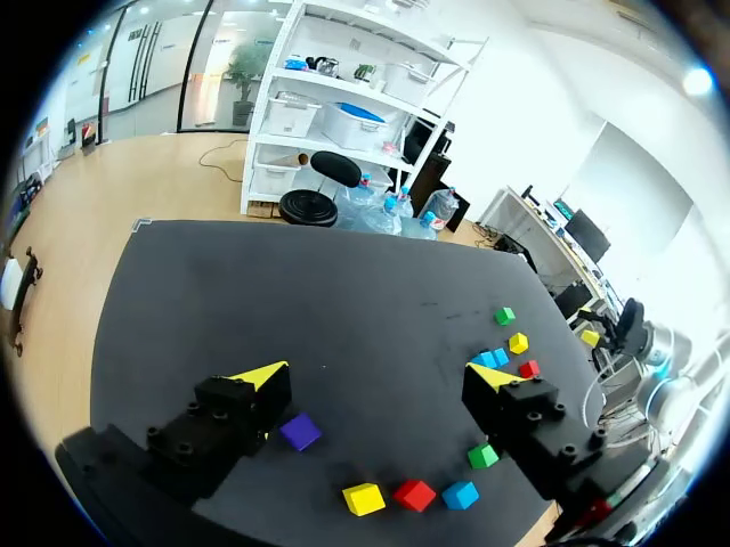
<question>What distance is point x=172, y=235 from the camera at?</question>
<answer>Somewhere near 286 mm.</answer>
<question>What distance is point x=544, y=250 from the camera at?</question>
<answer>Somewhere near 2515 mm.</answer>
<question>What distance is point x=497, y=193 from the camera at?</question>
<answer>Somewhere near 2536 mm.</answer>
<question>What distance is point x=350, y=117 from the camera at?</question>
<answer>Somewhere near 1132 mm.</answer>
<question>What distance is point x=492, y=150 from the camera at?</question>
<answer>Somewhere near 2094 mm.</answer>
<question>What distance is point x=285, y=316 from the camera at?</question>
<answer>Somewhere near 299 mm.</answer>
